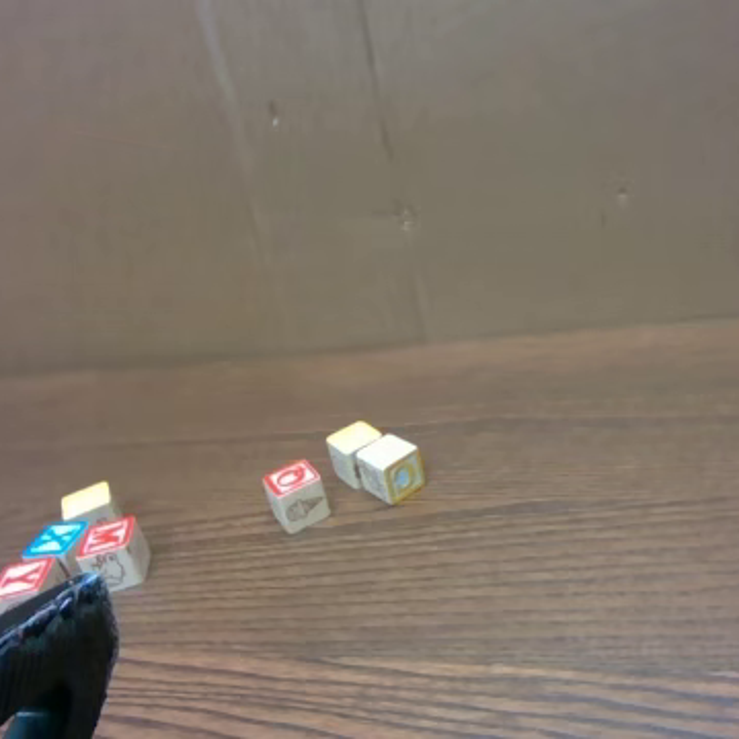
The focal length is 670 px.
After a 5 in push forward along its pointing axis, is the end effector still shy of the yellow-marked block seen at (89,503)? yes
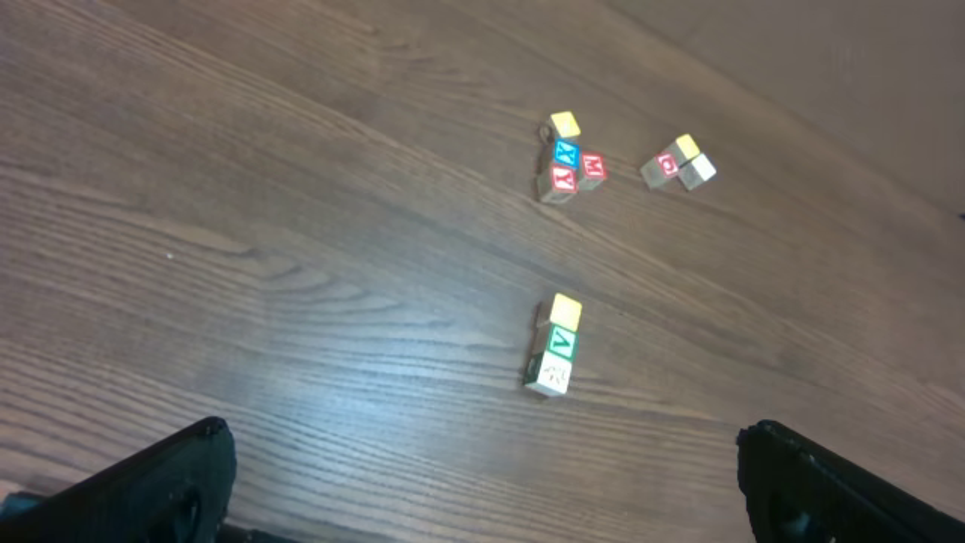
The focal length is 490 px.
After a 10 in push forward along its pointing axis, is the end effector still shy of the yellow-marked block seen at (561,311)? yes
